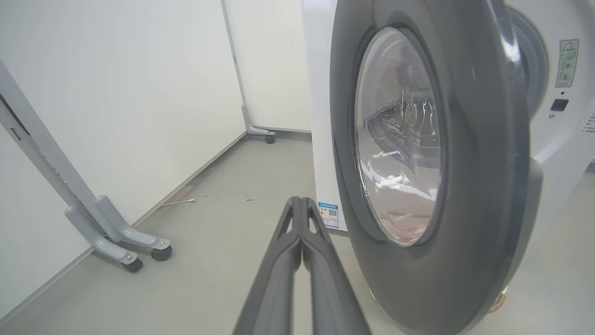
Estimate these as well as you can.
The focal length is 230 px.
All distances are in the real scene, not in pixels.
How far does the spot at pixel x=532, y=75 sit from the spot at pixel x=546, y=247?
about 605 millimeters

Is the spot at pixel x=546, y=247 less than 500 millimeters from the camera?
nope

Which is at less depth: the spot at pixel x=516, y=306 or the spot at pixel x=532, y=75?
the spot at pixel x=532, y=75

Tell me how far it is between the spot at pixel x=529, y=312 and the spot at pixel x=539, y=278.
about 137 millimeters

